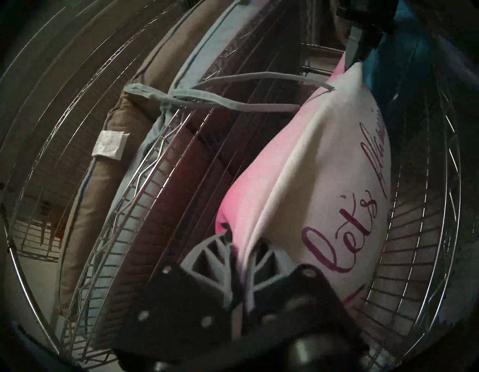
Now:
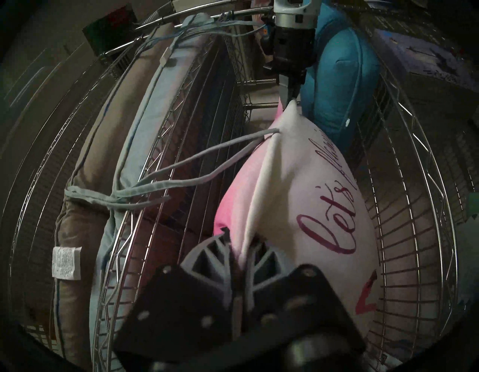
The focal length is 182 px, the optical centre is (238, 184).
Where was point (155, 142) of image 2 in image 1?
[216, 61]
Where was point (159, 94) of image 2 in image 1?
[228, 24]
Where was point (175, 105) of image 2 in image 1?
[240, 35]
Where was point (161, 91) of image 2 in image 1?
[231, 22]
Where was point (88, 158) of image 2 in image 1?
[151, 65]
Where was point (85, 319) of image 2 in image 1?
[109, 197]
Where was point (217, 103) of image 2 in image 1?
[276, 51]
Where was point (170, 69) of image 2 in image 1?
[243, 7]
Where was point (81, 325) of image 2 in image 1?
[104, 202]
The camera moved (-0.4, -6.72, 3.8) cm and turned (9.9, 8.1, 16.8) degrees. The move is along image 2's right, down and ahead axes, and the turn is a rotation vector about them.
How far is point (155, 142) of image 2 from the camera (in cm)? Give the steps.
In image 1: (216, 61)
Lens distortion: too large to triangulate
Estimated depth ≈ 26.7 cm
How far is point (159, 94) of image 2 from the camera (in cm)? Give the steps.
In image 1: (228, 24)
Lens distortion: too large to triangulate
Estimated depth ≈ 32.7 cm
